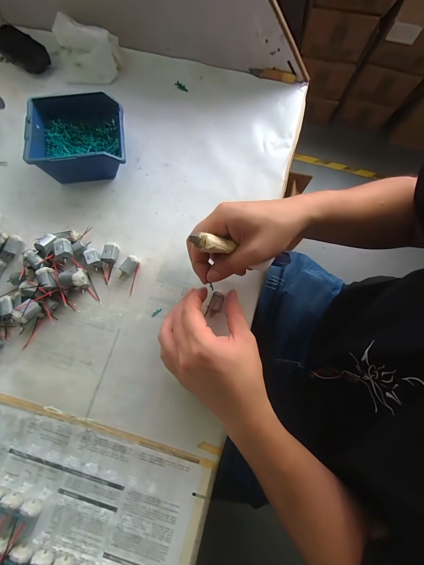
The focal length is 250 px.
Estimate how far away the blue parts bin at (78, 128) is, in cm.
36.1
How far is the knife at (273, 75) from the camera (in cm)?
43.0
